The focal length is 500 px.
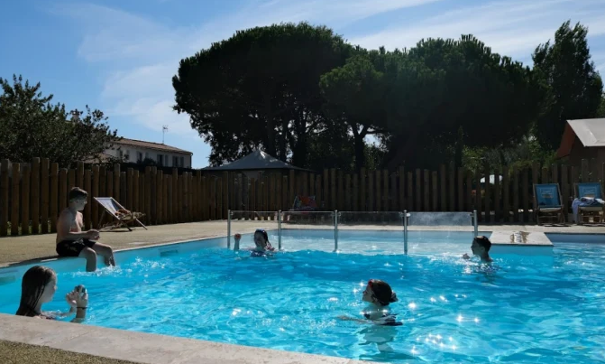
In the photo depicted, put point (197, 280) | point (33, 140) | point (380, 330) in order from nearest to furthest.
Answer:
point (380, 330) < point (197, 280) < point (33, 140)

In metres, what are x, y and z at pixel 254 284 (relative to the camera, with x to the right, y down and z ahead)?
(-0.67, 1.42, 6.96)

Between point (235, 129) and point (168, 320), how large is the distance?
23194 mm

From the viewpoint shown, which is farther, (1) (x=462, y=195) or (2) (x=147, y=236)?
(1) (x=462, y=195)

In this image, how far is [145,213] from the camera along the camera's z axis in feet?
45.4

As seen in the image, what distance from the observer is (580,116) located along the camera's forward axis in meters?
36.4

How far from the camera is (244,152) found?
31116 mm

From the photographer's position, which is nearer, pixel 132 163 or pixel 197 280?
pixel 197 280

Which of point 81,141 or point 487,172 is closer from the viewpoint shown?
point 487,172

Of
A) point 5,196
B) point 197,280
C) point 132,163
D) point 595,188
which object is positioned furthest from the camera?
point 132,163

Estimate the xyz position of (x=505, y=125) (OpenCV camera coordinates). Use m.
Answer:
(8.57, -2.40, 21.46)

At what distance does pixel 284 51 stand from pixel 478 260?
19317 millimetres

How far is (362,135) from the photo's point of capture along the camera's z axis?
2428 centimetres

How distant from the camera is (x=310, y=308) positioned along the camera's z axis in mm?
5559

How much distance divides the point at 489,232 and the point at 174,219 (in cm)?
903

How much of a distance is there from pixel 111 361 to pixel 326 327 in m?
2.67

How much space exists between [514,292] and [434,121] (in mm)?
15289

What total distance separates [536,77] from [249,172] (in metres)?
12.8

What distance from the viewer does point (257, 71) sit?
2551 centimetres

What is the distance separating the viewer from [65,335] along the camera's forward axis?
9.47 feet

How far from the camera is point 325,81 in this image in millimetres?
21523

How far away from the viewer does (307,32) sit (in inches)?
992

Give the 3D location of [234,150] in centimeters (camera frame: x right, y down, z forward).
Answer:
(-423, -197, 3114)
